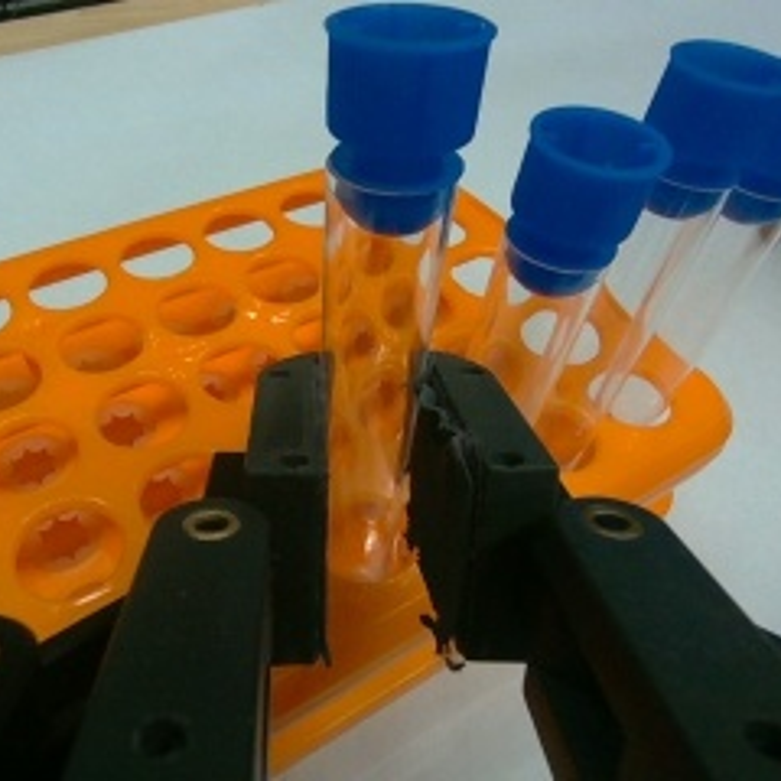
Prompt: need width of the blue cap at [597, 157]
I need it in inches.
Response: 0.6 in

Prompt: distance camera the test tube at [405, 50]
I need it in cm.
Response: 6.1 cm

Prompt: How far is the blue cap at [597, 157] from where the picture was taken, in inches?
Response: 3.3 in

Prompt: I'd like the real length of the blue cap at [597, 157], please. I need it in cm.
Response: 2.3 cm

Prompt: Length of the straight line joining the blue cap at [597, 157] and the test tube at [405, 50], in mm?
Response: 35 mm

